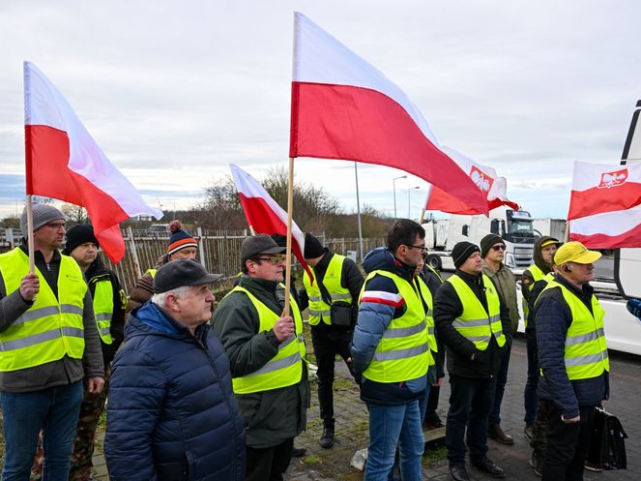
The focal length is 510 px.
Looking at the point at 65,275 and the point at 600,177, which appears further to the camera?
the point at 600,177

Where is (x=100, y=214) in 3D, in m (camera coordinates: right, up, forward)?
(-1.47, 0.17, 3.46)

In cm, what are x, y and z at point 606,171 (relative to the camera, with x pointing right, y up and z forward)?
(321, 77, 556)

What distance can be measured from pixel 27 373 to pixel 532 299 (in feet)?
13.8

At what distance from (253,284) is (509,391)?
482 centimetres

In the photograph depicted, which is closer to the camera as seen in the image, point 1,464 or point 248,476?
point 248,476

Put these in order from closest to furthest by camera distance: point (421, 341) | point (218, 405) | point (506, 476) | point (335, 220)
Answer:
point (218, 405), point (421, 341), point (506, 476), point (335, 220)

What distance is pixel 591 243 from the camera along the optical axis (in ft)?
18.5

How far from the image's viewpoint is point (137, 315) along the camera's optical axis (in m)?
2.31

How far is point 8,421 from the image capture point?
3065mm

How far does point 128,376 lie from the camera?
6.91 ft

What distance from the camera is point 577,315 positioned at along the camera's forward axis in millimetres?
3399

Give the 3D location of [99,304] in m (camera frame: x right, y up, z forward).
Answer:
(-1.80, -0.52, 4.21)

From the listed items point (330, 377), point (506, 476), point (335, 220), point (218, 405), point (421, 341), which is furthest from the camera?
point (335, 220)

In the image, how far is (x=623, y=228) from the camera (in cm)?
574

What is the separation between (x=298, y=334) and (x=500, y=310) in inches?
88.7

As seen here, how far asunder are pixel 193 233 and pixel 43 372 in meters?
9.77

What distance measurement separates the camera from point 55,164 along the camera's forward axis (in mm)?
3352

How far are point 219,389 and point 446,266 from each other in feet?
83.8

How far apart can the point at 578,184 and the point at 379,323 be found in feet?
11.7

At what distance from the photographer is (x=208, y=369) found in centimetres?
230

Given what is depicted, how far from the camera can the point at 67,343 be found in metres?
3.23

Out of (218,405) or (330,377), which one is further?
(330,377)
